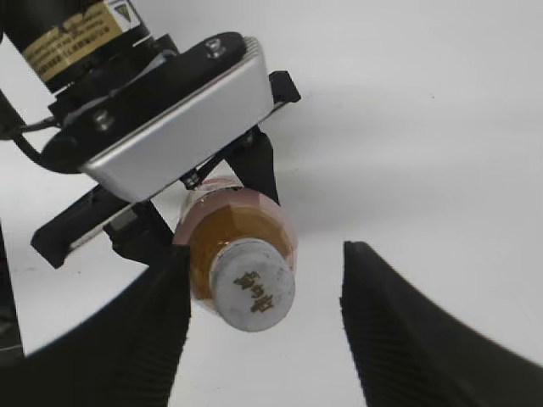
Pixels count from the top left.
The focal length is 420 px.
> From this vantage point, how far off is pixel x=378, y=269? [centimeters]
The estimated depth of pixel x=378, y=269 from the camera is 9.9 centimeters.
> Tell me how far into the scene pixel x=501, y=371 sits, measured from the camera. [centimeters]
The depth of pixel x=501, y=371 is 6.3 centimeters.
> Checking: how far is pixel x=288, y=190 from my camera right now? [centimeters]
Pixel x=288, y=190 has a depth from the camera of 34.6 centimeters.
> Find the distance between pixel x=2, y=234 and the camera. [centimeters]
Looking through the camera, pixel x=2, y=234 is about 32.6 centimeters away.
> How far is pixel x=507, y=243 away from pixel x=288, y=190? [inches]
A string stretched from pixel x=507, y=243 to pixel x=288, y=190 would measure 8.4 inches.
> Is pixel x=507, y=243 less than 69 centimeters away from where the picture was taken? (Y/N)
Y
